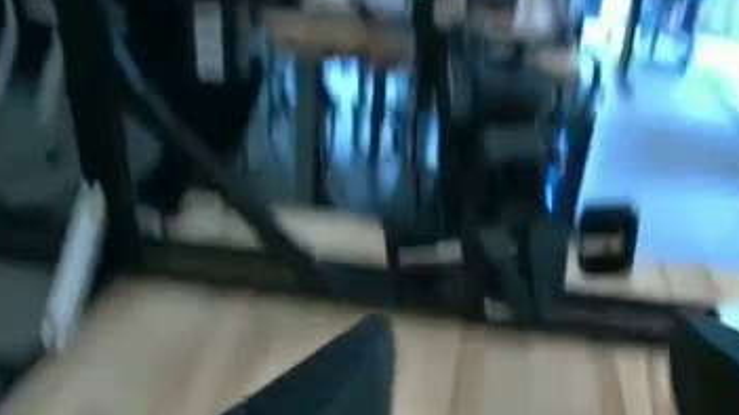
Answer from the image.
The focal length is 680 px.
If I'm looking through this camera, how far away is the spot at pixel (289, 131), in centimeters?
Approximately 178.3 centimeters.

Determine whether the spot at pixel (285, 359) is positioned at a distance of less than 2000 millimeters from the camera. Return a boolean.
True

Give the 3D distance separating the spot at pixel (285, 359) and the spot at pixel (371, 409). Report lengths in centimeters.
Straight line: 60.1 centimeters.

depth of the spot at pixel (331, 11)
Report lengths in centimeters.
It's roughly 177.8 centimeters from the lens.

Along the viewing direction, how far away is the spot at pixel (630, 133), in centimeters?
Around 322.8 centimeters.

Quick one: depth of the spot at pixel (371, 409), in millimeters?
Approximately 92 millimeters.

